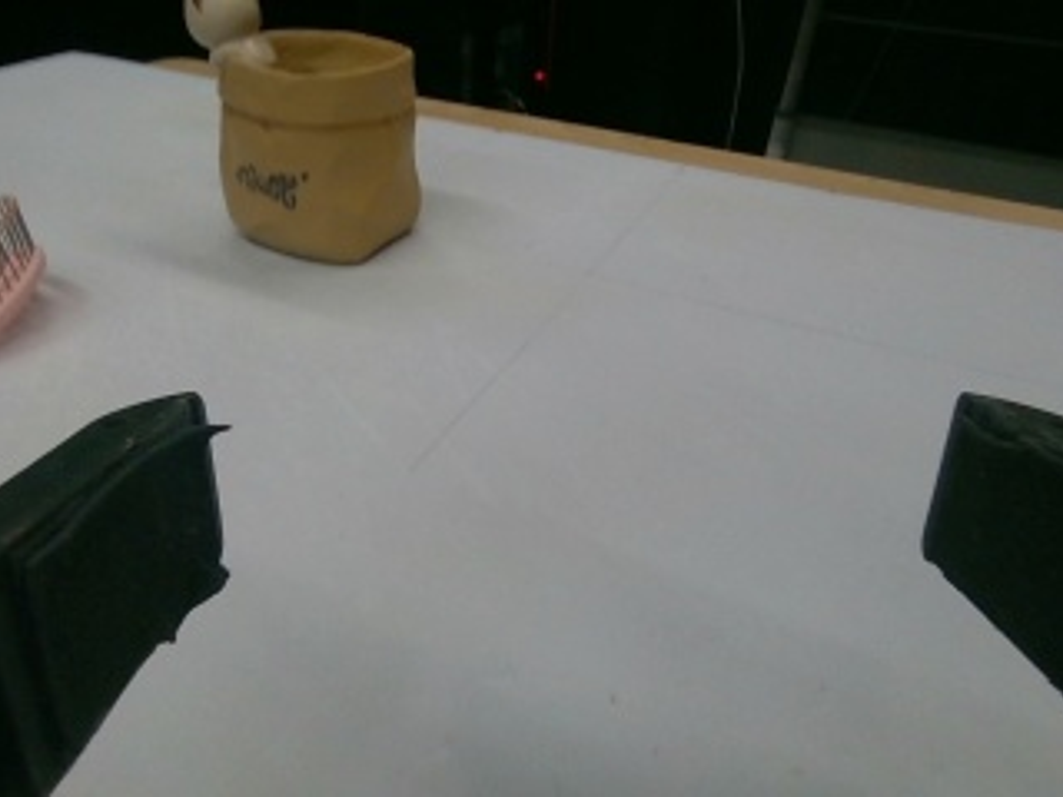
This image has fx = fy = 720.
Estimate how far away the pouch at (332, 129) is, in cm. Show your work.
Physical span ≈ 7.7 cm
Endpoints: (219, 135), (412, 126)
Span in the image = √((412 - 219)² + (135 - 126)²) = 193 px
Distance = focal length × physical span / span in the image = 720 × 7.7 / 193 = 28.7 cm
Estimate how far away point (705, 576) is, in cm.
17.9
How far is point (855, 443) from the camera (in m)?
0.221
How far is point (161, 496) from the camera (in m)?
0.073
